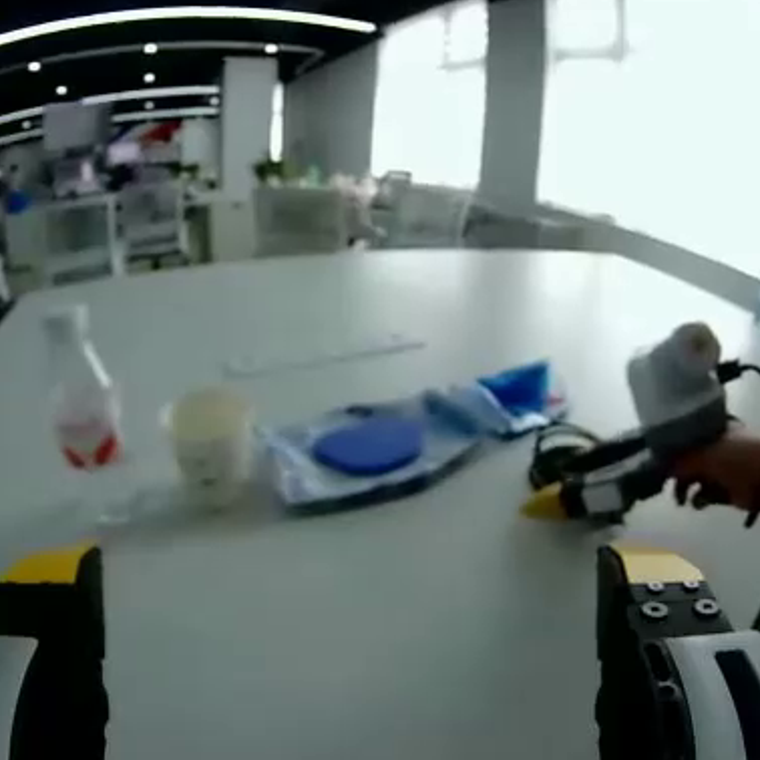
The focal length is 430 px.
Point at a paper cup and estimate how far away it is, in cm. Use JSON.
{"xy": [212, 421], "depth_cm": 32.8}
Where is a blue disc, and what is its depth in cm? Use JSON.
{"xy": [372, 447], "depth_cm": 39.2}
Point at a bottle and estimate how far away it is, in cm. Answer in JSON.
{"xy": [81, 393], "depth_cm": 24.7}
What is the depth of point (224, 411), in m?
0.330
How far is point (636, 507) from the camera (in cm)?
32.7
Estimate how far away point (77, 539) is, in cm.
27.2
